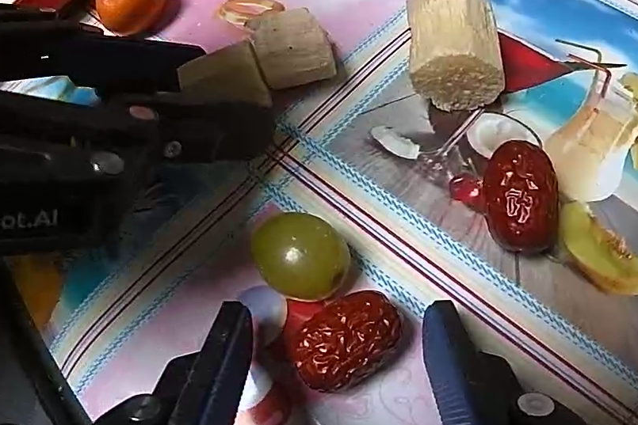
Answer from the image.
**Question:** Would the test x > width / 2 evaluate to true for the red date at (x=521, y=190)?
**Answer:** Yes.

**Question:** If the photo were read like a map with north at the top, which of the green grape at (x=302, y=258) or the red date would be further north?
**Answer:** The red date.

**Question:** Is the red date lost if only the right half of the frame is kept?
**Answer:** No.

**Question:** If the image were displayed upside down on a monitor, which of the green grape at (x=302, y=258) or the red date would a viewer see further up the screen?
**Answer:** The green grape.

